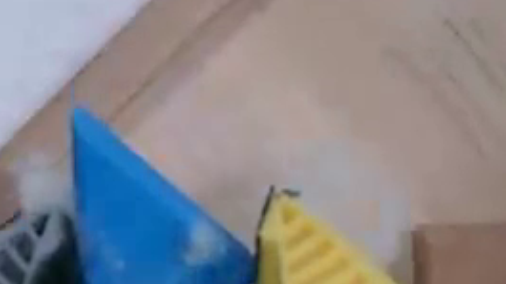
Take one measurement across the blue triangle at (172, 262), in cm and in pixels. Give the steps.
True size ≈ 2.4 cm
Edges: (83, 267), (253, 259)
Apparent size = √((253 − 83)² + (267 − 259)²) = 170 px
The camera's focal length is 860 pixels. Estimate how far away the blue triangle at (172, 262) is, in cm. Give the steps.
Depth = focal length × true size ÷ apparent size = 860 × 2.4 ÷ 170 = 12.1 cm
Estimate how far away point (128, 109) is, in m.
0.152
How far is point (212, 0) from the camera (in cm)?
14.9
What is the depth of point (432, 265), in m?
0.148
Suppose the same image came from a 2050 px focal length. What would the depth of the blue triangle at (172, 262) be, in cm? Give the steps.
Depth = focal length × true size ÷ apparent size = 2050 × 2.4 ÷ 170 = 28.9 cm
